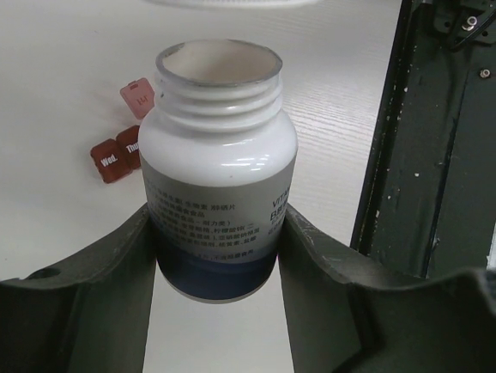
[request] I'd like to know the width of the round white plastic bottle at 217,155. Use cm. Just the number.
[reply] 4.5
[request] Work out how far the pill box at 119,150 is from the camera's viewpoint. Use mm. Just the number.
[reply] 328
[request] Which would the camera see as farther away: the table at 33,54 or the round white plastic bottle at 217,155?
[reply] table
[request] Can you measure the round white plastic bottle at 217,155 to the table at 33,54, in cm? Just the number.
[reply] 35.6
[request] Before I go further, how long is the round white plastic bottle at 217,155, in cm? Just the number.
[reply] 9.1
